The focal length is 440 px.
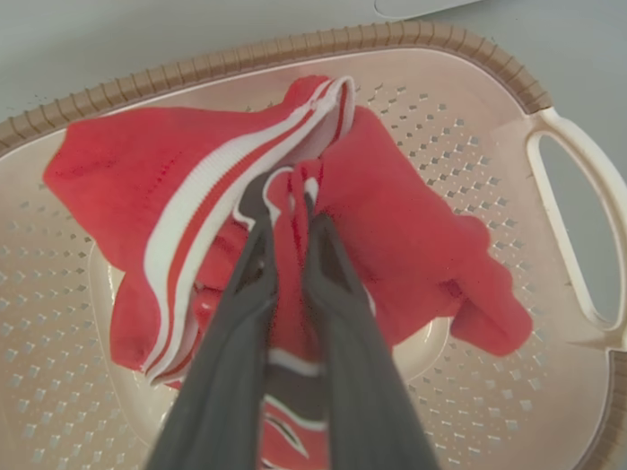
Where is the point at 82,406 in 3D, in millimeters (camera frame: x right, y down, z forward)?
(-127, 95, 246)

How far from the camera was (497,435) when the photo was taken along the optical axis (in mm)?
264

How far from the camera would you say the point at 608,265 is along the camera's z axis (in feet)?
1.258

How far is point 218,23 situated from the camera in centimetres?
25.3

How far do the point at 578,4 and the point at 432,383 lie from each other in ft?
1.195

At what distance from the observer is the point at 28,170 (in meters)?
0.214

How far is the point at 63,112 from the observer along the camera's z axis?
0.661 ft

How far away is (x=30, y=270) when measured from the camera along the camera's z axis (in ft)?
0.756

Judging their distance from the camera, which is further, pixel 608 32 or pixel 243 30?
pixel 608 32

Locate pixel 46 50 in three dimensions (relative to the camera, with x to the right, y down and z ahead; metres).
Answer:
(-0.147, -0.101, 0.231)

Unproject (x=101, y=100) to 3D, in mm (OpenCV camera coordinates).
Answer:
(-102, -64, 205)

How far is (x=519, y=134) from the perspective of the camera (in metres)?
0.249

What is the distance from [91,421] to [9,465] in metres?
0.057

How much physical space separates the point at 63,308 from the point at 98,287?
0.029 meters

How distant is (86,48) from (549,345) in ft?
1.046

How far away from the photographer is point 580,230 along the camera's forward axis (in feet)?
1.254

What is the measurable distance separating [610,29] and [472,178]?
0.811ft

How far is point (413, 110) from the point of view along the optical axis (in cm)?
27.9

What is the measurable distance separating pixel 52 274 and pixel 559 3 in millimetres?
465

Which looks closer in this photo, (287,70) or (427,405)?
(287,70)
